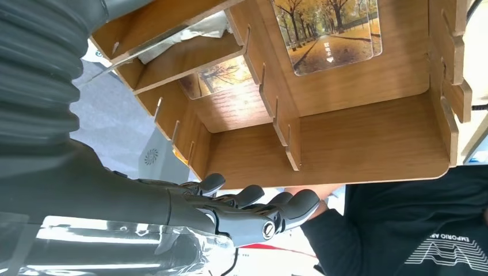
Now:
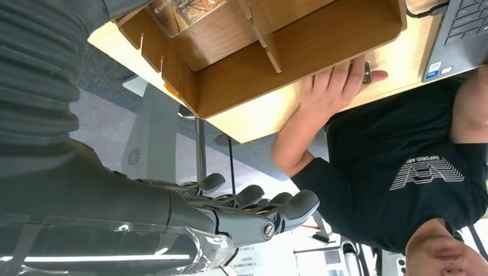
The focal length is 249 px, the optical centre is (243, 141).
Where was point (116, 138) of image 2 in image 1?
[140, 130]
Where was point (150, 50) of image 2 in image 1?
[165, 116]
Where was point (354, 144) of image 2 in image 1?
[373, 201]
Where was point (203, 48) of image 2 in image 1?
[223, 115]
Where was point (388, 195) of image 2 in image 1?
[401, 268]
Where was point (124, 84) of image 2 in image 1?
hidden
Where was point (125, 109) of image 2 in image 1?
hidden
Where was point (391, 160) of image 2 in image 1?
[411, 230]
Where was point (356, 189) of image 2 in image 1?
[366, 252]
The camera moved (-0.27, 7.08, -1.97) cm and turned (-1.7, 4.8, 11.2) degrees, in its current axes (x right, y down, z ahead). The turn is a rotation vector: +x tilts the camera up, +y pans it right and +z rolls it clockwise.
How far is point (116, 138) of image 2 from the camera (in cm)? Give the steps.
Same point in image 1: (140, 130)
Lens distortion: small
Corrected for the turn = (140, 130) rotated by (1.7, -4.8, -11.2) degrees = (114, 145)
Parallax in y = 145 - 138 = 7 px, too small to triangulate
Estimated depth ≈ 227.7 cm
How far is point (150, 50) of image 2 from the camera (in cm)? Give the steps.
Same point in image 1: (165, 116)
Lens distortion: small
Corrected for the turn = (165, 116) rotated by (1.7, -4.8, -11.2) degrees = (137, 126)
Parallax in y = 126 - 50 = 76 px
Pixels from centre = 126 - 141 = -15 px
Depth = (focal length * move down - pixels from centre * move ahead) / parallax = (249 * 7.08 - (-15) * (-1.97)) / 76 = (1762.92 - 29.55) / 76 = 1733.37 / 76 = 22.8 cm
